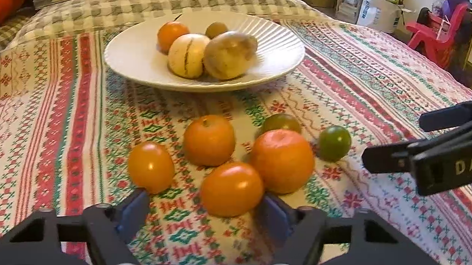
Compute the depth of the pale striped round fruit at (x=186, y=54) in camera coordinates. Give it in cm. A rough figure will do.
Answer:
25cm
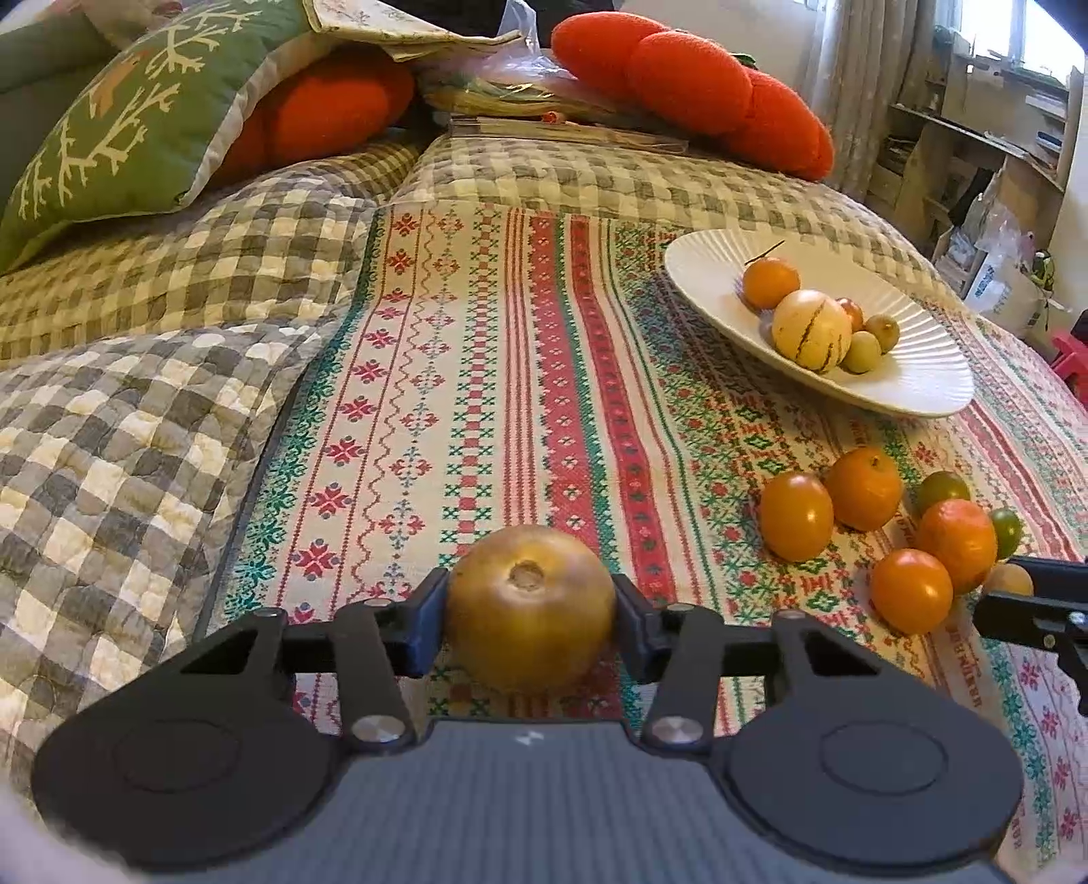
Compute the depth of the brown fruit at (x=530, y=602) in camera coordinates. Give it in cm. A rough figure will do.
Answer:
12cm
